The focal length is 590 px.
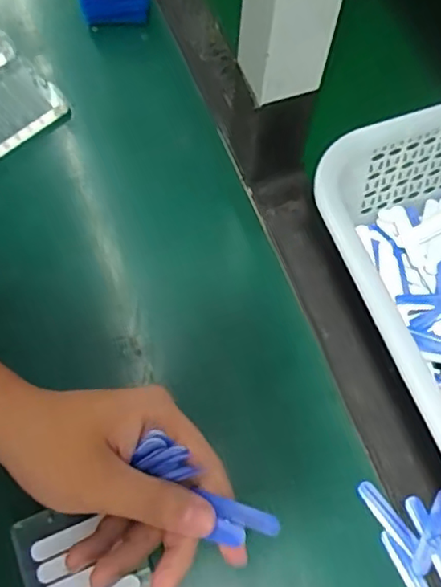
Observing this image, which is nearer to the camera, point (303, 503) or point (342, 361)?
point (303, 503)

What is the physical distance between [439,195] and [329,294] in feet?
0.388

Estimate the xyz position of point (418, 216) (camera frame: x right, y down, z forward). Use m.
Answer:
(0.143, -0.056, 0.436)

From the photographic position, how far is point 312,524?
36.0 centimetres

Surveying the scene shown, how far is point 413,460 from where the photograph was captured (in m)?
0.373

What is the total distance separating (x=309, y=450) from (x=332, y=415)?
2.6 cm

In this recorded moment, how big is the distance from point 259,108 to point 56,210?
0.177 m

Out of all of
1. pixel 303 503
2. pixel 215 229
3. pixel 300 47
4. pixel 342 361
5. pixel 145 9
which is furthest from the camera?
pixel 145 9

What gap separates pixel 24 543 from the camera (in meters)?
0.341

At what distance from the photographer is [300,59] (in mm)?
336

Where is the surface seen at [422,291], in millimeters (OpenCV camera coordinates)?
(138, -2, 415)

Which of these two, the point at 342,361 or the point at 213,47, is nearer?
the point at 342,361

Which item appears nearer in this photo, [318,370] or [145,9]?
[318,370]

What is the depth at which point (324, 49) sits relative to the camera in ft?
1.103

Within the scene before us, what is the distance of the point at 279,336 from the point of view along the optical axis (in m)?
0.409

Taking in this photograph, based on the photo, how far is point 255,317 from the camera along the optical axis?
41.7 centimetres

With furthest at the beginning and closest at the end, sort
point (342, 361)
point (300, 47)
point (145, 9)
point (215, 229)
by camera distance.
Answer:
point (145, 9) > point (215, 229) > point (342, 361) > point (300, 47)

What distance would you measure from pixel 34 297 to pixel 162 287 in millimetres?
91

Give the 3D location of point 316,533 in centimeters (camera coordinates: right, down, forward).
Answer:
(5.6, 14.0, 35.8)

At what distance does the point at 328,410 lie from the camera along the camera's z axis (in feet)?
1.260

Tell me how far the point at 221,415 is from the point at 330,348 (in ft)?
0.283

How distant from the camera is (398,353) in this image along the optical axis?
357 mm

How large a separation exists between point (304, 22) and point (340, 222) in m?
0.121
